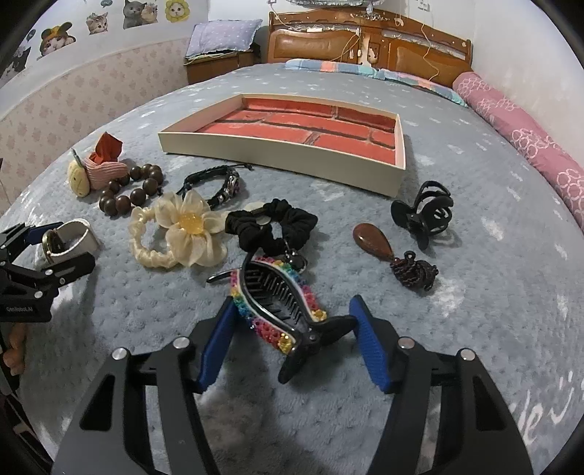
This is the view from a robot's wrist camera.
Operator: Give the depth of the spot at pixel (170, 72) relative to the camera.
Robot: Roughly 53.2 inches from the viewpoint.
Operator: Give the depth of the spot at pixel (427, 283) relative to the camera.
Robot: Roughly 5.1 inches from the viewpoint.
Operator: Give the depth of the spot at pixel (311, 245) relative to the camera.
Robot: Roughly 6.6 inches from the viewpoint.
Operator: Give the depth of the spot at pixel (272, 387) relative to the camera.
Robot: Roughly 3.7 inches from the viewpoint.
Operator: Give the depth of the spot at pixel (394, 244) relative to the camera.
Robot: Roughly 6.7 inches from the viewpoint.
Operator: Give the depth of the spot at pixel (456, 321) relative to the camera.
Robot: Roughly 4.5 inches from the viewpoint.
